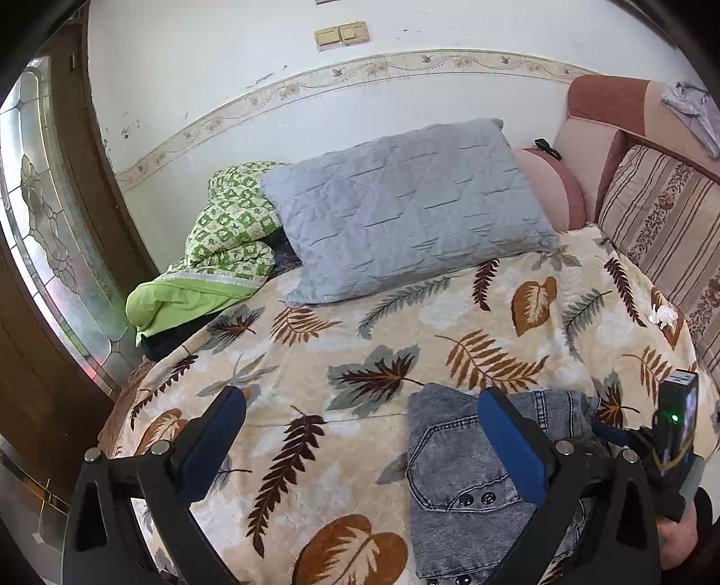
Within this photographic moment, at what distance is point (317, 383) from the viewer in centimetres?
42.7

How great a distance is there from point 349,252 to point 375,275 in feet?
0.237

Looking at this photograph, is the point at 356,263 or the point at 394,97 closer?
the point at 356,263

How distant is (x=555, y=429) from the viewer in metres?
0.224

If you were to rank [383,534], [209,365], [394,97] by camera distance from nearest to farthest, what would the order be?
[383,534], [209,365], [394,97]

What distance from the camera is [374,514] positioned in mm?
248

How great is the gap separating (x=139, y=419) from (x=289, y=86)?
1.029m

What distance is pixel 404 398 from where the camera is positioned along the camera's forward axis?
0.372 metres

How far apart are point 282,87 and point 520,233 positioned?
33.55 inches

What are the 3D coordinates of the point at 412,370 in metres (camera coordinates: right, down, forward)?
(0.082, 0.093, 0.410)

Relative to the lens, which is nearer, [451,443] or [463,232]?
[451,443]

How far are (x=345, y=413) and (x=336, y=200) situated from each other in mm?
439

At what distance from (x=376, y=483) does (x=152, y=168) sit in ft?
4.256

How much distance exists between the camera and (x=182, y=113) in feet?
2.241

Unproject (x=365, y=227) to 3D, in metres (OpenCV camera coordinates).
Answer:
(0.015, -0.172, 0.562)

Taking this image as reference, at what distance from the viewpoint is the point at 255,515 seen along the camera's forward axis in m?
0.256

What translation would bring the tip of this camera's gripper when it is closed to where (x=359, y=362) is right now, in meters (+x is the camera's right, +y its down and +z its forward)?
(0.002, 0.051, 0.317)

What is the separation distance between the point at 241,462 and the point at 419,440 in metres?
0.247

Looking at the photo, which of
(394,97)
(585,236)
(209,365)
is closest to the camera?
(209,365)

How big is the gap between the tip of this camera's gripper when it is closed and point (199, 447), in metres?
0.080

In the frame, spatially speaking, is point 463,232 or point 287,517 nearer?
point 287,517

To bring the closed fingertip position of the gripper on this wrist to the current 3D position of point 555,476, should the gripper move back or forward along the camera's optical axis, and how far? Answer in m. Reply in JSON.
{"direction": "back", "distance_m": 0.078}

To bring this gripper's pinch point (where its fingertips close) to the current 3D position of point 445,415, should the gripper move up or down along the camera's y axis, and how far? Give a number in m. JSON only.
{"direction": "down", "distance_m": 0.085}

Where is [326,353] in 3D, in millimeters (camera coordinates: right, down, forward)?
(-57, 78, 477)

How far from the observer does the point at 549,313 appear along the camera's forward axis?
40.7 centimetres

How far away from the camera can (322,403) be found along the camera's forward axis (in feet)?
1.290

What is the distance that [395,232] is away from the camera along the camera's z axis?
55.1 centimetres
